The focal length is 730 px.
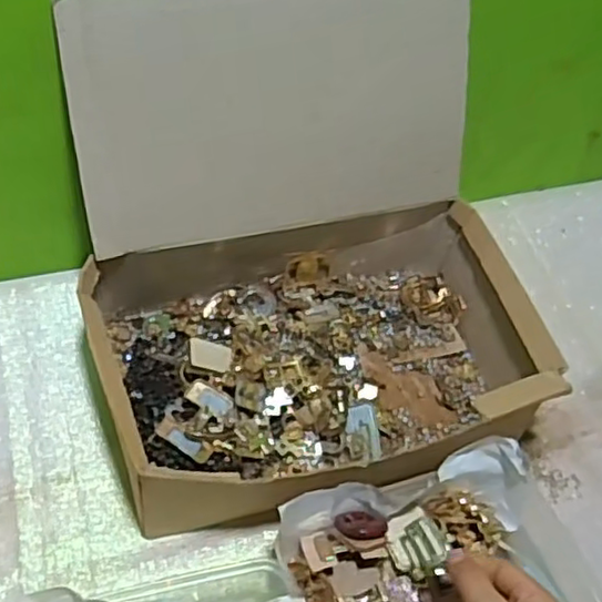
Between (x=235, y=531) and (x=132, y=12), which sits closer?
(x=132, y=12)

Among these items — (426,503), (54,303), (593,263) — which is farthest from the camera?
(593,263)

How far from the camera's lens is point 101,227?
54.0cm

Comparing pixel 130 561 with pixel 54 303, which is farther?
pixel 54 303

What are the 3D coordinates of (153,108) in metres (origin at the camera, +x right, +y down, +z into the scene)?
(-0.109, -0.143, 0.531)

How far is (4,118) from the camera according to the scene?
531 millimetres

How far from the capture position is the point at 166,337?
605 mm

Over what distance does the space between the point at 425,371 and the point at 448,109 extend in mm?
224

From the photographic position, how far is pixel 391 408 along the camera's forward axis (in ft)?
2.002

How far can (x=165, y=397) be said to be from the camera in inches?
22.18

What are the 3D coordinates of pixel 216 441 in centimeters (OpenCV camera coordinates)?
(-6.2, 10.2, 52.9)

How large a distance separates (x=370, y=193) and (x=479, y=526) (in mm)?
277

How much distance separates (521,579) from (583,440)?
211 millimetres

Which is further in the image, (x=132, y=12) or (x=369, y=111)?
(x=369, y=111)

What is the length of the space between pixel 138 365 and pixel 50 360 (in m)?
0.081

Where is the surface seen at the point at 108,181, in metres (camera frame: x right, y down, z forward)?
(-0.144, -0.089, 0.532)

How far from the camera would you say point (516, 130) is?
71.1 centimetres

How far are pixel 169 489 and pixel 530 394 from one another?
0.258 meters

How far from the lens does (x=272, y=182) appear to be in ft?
1.932

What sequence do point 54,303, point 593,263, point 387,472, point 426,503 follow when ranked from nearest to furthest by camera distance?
point 387,472 < point 426,503 < point 54,303 < point 593,263

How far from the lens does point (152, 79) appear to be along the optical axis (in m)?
0.520

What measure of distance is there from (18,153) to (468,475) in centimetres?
42.1

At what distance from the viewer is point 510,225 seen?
30.61 inches
